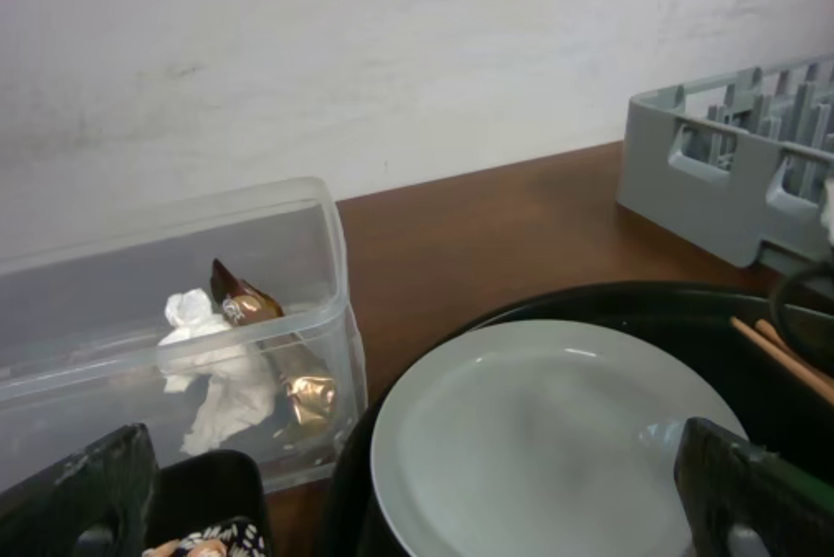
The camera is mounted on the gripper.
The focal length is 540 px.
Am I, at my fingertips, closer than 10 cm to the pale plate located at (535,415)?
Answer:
No.
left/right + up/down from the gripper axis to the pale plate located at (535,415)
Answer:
Right: 6.7 cm; down: 14.5 cm.
